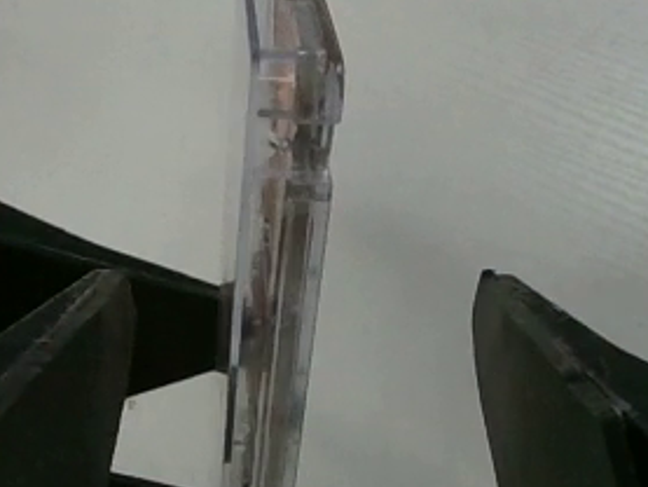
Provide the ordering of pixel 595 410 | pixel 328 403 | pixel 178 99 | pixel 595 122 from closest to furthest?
pixel 595 410 → pixel 595 122 → pixel 328 403 → pixel 178 99

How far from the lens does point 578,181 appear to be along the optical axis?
14.19 inches

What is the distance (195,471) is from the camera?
0.468m

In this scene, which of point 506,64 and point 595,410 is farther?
point 506,64

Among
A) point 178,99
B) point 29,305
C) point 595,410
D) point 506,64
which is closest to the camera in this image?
point 595,410

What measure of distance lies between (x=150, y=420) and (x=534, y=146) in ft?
0.816

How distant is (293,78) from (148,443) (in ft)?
1.302

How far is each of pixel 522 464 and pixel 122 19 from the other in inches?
18.28

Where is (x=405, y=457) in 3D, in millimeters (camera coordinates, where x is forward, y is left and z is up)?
(397, -34, -89)

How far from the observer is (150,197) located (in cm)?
50.4

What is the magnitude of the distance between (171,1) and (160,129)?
0.074m

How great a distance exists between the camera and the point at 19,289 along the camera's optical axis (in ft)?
0.640

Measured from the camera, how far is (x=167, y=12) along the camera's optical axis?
0.510 meters

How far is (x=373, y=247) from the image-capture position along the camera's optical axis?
41.4 cm

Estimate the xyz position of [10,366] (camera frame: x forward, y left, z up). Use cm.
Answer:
(10.2, 3.5, -1.3)

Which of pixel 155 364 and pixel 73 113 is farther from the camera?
pixel 73 113

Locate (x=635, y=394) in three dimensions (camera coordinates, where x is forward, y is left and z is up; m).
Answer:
(0.094, -0.031, -0.015)

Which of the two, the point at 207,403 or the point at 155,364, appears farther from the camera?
the point at 207,403

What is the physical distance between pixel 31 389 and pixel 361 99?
337mm

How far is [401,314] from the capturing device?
0.403 meters

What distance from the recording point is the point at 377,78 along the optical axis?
0.421m

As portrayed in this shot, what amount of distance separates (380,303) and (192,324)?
0.706ft

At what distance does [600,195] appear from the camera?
35.5cm
